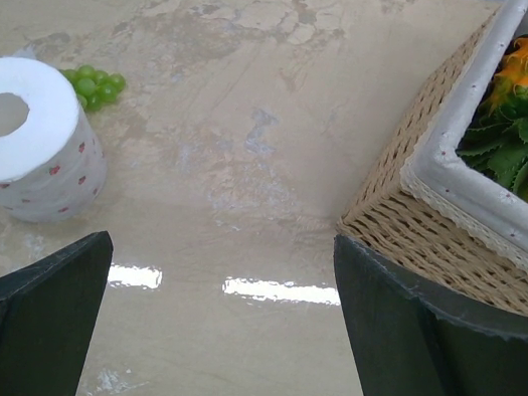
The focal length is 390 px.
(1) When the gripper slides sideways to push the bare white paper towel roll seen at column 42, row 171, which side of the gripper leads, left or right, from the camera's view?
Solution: left
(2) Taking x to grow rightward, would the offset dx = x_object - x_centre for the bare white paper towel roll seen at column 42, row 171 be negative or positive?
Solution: negative
